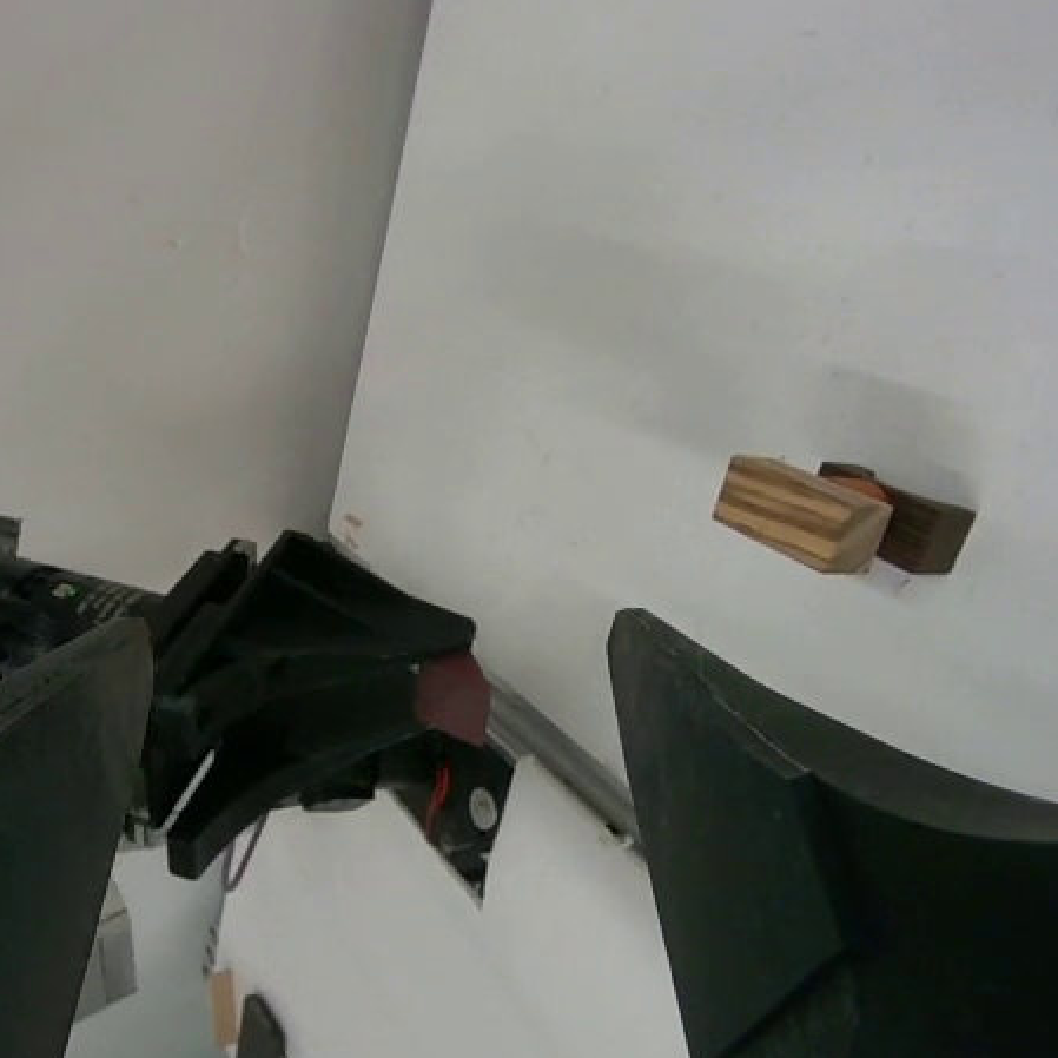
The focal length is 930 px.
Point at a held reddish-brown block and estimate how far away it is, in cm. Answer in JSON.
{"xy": [455, 693], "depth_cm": 33.3}
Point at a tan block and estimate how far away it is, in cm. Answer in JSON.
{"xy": [802, 512], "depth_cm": 35.9}
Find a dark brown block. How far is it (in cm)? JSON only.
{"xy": [927, 536], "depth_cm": 37.7}
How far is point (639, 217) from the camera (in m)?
0.56
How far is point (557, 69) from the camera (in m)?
0.63
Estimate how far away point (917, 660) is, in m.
0.41
